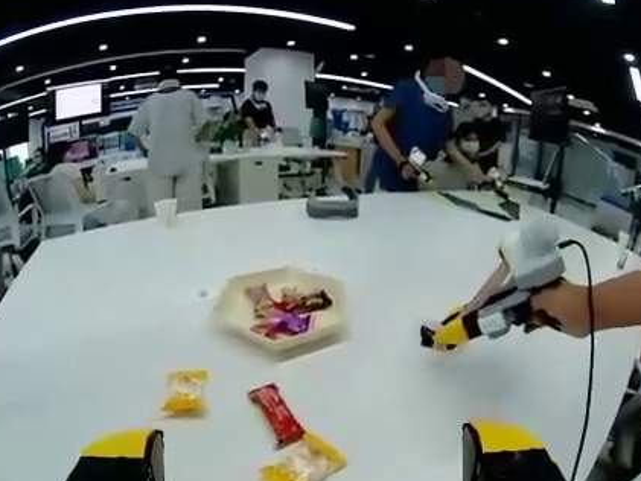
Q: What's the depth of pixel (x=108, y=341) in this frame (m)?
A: In camera coordinates, pixel (x=108, y=341) has a depth of 0.394 m.
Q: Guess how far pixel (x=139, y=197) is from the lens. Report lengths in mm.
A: Relative to the camera, pixel (x=139, y=197) sits at a depth of 2333 mm.
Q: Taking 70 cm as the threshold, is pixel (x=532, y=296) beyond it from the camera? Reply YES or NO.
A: NO
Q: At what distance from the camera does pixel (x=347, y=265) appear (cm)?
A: Seen from the camera, pixel (x=347, y=265) lies at a depth of 69.4 cm.
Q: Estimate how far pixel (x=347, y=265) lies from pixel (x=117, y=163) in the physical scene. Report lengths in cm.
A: The Euclidean distance from pixel (x=117, y=163) to pixel (x=347, y=265) measures 293.6 cm.
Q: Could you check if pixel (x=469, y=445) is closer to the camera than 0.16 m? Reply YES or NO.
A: YES
